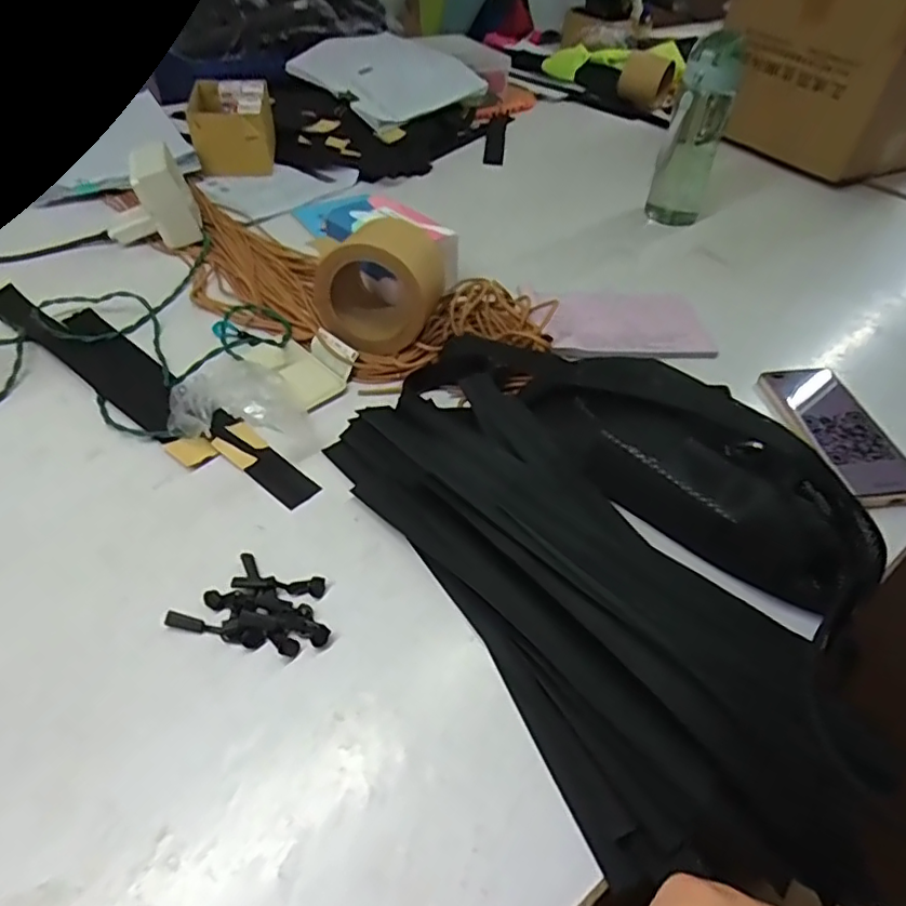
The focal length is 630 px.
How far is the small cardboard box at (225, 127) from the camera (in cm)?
89.8
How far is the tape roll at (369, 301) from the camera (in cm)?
61.2
